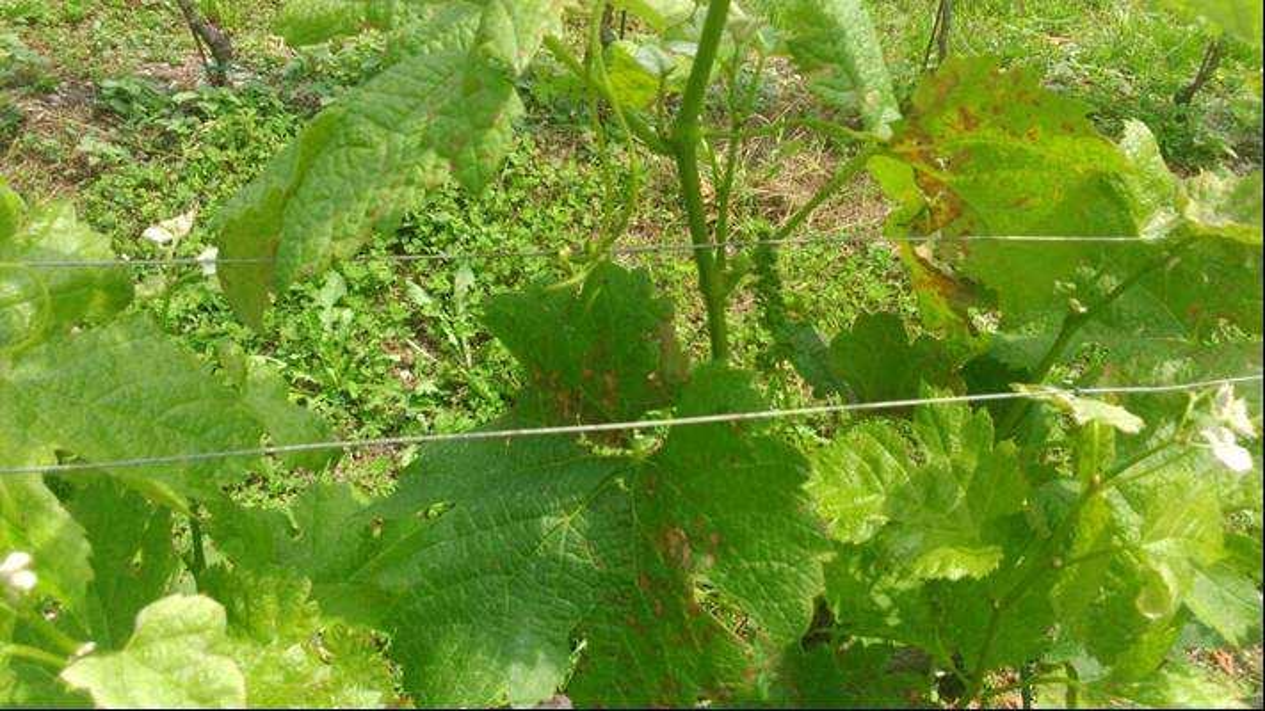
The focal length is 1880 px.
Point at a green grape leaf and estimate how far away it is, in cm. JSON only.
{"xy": [696, 551], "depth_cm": 70.2}
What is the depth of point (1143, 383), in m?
0.733
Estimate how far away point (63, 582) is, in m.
0.683
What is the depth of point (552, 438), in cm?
75.3
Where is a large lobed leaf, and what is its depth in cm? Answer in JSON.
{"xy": [926, 491], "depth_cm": 71.3}
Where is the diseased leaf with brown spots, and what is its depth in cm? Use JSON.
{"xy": [593, 345], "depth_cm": 75.5}
